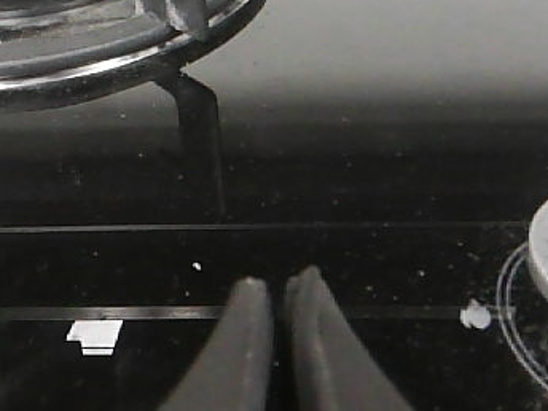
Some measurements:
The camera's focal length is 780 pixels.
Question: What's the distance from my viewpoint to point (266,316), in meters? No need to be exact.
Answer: 0.10 meters or so.

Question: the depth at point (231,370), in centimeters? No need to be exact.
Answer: About 8 centimeters from the camera.

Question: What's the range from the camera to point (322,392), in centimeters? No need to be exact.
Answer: Somewhere near 8 centimeters.

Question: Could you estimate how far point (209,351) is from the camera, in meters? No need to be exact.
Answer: Estimated at 0.09 meters.

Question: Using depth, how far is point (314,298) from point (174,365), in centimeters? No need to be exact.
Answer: My estimate is 7 centimeters.

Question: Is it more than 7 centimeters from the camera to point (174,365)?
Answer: yes

